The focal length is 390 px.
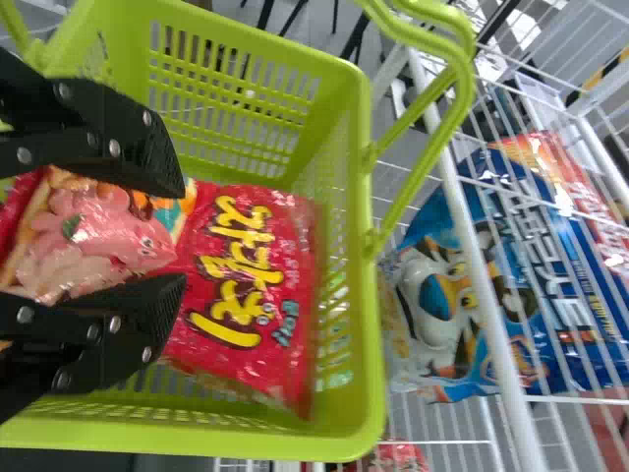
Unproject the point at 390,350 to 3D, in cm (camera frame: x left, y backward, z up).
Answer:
(-8.8, -47.6, -14.4)

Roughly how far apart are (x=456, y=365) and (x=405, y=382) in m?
0.08

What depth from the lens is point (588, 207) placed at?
1.286 ft

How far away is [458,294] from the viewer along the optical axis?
41.7cm

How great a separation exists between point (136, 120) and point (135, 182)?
24 mm

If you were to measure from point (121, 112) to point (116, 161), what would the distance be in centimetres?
1.7

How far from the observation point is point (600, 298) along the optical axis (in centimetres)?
35.4

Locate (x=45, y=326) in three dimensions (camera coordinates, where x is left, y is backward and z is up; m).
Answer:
(0.075, -0.105, -0.026)

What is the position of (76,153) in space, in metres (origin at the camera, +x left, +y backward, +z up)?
(0.070, -0.111, 0.023)

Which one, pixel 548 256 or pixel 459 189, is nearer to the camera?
pixel 459 189

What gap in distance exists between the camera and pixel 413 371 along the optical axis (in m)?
0.45

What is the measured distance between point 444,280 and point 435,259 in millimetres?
30

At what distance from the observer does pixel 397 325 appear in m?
0.47

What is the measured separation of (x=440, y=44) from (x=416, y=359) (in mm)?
356

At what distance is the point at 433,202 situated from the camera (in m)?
0.48

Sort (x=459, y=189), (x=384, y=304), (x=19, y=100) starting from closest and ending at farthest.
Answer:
(x=19, y=100) < (x=459, y=189) < (x=384, y=304)

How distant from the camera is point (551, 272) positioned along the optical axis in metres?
0.37

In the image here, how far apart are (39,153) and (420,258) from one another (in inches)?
16.41

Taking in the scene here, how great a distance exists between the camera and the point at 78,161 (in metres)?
0.12

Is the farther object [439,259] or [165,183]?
[439,259]

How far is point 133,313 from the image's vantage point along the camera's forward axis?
0.430ft

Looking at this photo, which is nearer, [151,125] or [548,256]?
[151,125]

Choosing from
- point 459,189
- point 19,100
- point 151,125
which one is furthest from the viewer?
point 459,189
